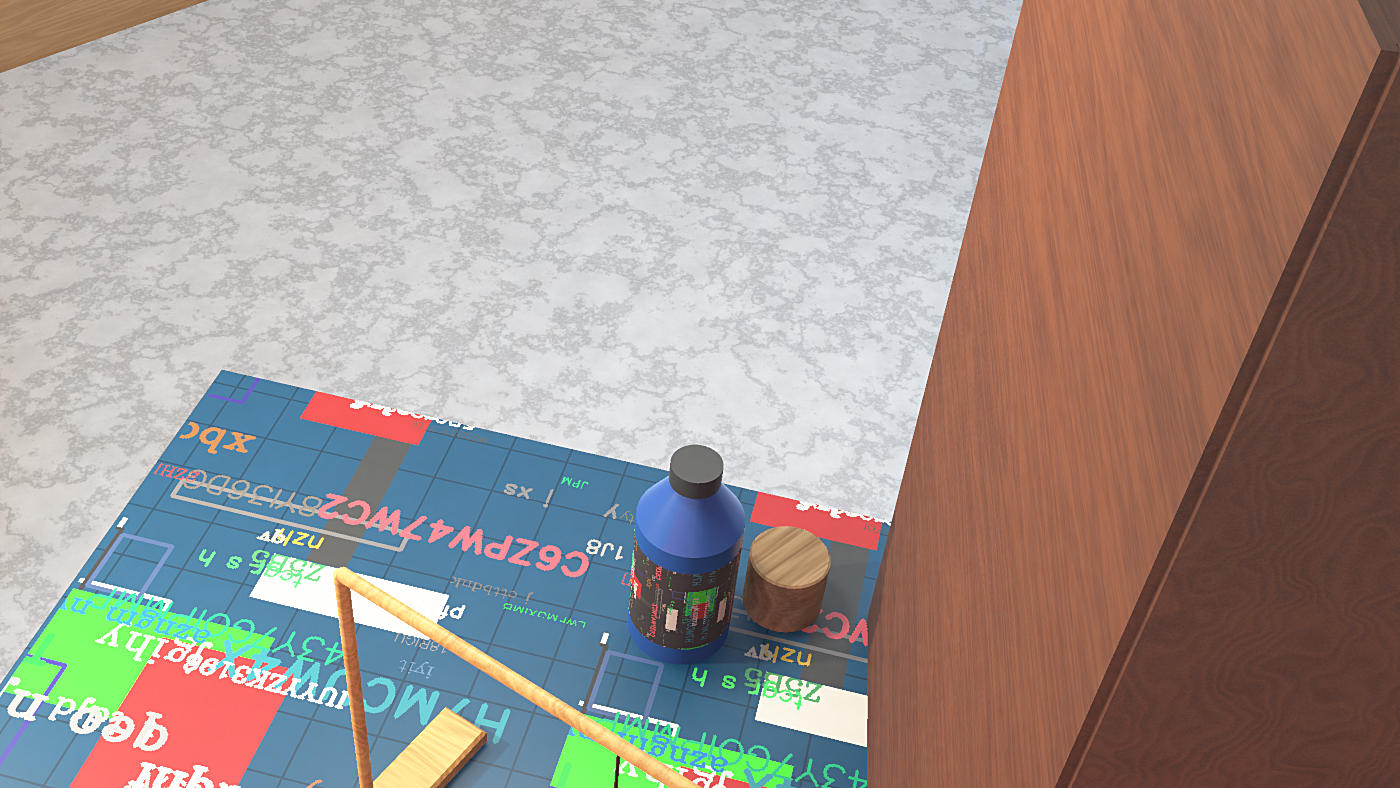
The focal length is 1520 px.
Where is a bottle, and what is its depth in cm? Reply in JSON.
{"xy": [685, 560], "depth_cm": 85.8}
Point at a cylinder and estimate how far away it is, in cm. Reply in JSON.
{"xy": [786, 578], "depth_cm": 92.2}
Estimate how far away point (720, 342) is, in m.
2.472
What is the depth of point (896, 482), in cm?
227.4
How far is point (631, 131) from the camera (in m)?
2.894
